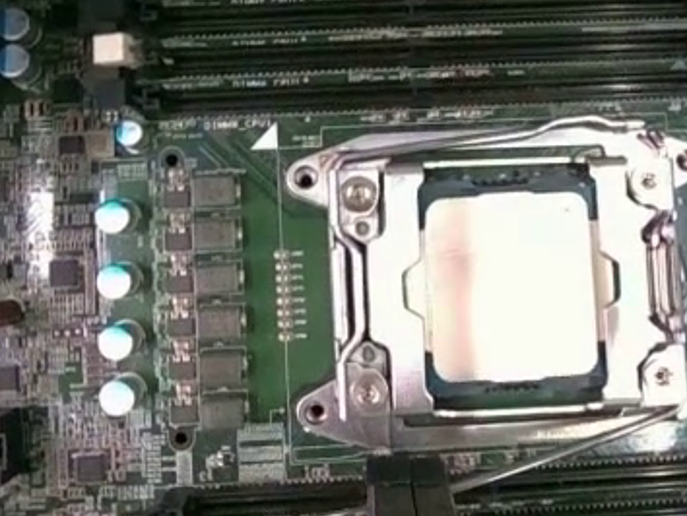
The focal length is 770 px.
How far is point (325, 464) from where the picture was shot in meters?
0.187

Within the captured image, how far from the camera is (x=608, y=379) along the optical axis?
18.1 centimetres

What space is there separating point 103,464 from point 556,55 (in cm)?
14.6

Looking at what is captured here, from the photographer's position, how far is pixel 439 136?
0.606 feet

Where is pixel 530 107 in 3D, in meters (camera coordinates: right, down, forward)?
(0.046, -0.037, 0.185)

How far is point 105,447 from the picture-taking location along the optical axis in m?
0.186

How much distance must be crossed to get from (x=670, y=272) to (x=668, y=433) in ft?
0.128

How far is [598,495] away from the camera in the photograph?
0.185 meters

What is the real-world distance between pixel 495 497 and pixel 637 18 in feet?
0.397

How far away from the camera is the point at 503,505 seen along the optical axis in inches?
7.26

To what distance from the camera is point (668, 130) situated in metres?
0.187

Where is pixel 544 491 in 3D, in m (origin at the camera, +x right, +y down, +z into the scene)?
(0.047, 0.055, 0.185)

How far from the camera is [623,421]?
0.186 meters

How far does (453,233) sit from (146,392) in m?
0.081

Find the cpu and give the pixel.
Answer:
[511,291]
